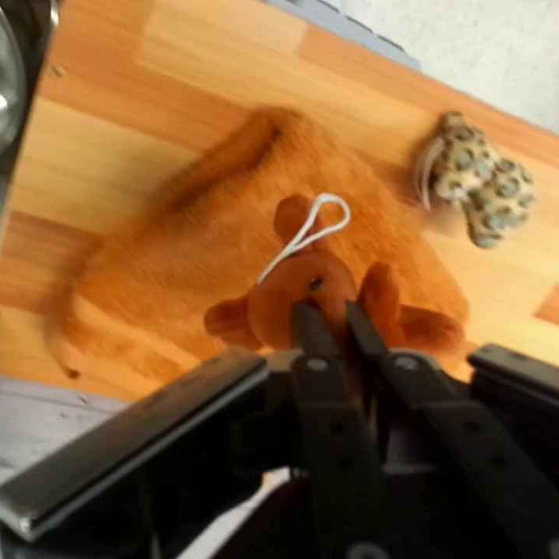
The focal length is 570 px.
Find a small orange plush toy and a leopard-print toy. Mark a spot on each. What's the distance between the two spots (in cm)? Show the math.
Small orange plush toy: at (310, 278), depth ≈ 17.6 cm
Leopard-print toy: at (479, 181), depth ≈ 29.3 cm
Offset in the image plane ≈ 11.3 cm
Depth offset = 29.3 - 17.6 = 11.7 cm
Straight-line distance = sqrt(offset in the image plane^2 + depth offset^2) = sqrt(11.3^2 + 11.7^2) = 16.3 cm
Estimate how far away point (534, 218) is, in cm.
34.2
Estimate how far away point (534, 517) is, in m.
0.075
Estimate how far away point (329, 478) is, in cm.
8.4
